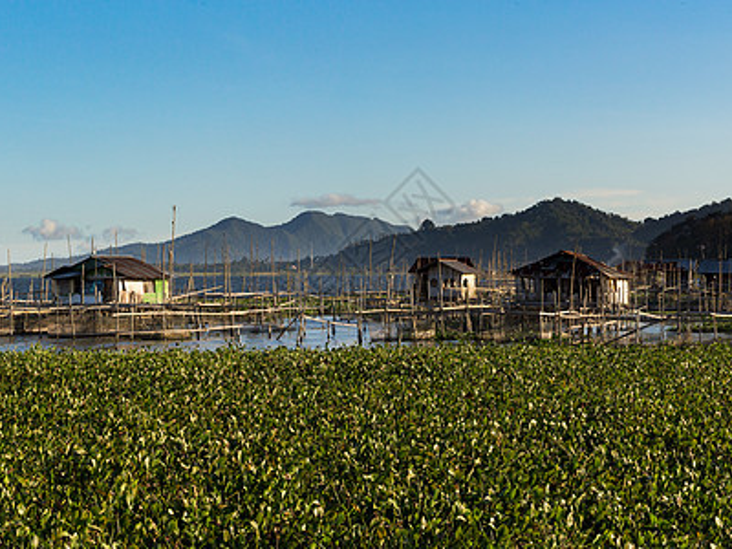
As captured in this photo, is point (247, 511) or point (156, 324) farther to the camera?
point (156, 324)

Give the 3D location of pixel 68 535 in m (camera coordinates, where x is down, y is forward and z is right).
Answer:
(2.11, 6.30, -2.41)

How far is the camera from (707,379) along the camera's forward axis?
46.0 feet

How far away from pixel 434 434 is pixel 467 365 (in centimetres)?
578

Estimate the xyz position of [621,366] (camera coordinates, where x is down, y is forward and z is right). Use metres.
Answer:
(1.85, 15.78, 5.10)

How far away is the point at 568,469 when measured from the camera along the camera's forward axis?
8721 mm

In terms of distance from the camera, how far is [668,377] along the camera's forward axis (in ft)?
47.1

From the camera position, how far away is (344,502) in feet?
24.7

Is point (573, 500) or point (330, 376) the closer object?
point (573, 500)

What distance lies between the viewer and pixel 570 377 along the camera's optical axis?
1442 centimetres

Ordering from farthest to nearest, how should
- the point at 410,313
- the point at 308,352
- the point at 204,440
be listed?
the point at 410,313 → the point at 308,352 → the point at 204,440

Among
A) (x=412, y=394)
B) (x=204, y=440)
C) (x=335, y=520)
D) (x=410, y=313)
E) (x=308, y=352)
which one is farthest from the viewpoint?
(x=410, y=313)

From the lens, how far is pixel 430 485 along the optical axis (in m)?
8.02

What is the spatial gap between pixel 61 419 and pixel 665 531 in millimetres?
8160

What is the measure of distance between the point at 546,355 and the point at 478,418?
6.94m

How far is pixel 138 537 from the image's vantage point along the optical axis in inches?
261

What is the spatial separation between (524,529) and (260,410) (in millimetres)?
5425

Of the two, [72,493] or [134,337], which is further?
[134,337]

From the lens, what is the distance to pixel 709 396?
12.6 m

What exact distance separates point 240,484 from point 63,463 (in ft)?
6.92

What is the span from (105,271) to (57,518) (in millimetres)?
41575

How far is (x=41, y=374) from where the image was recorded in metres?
14.6

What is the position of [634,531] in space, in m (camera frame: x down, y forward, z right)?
(2.23, 6.84, 2.32)
